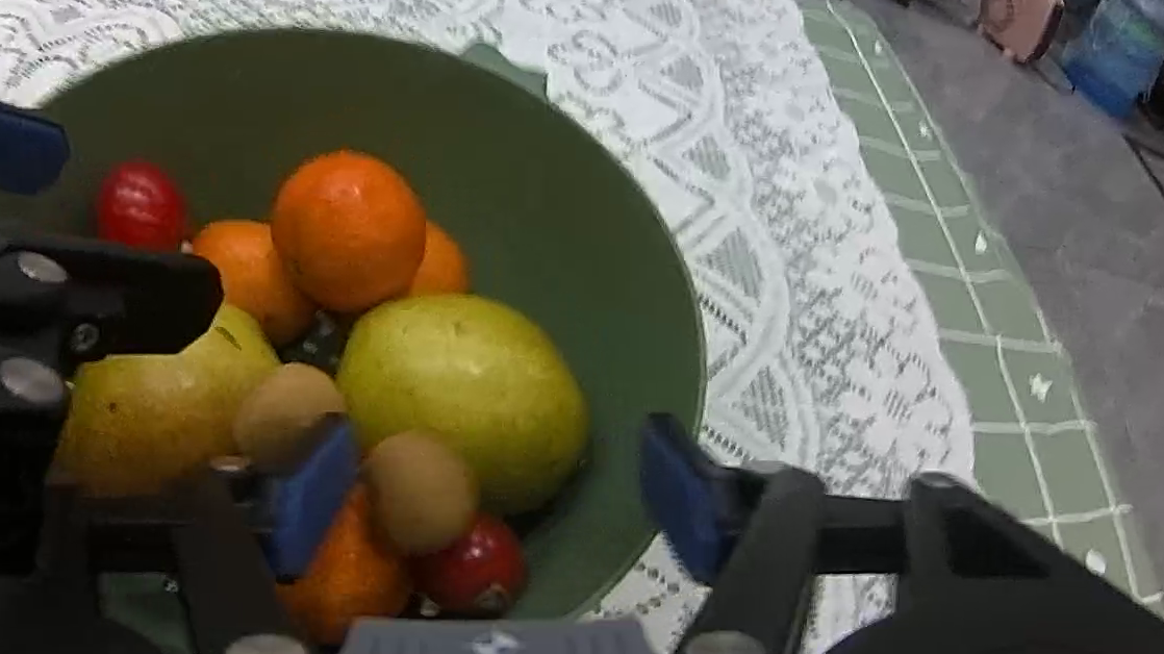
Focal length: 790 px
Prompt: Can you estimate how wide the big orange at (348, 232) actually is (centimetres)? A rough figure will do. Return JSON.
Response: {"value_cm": 4}

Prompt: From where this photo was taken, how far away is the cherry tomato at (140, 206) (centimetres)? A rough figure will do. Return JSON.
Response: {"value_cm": 22}

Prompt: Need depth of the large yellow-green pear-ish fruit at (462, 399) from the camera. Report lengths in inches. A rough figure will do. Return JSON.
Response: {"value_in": 7}

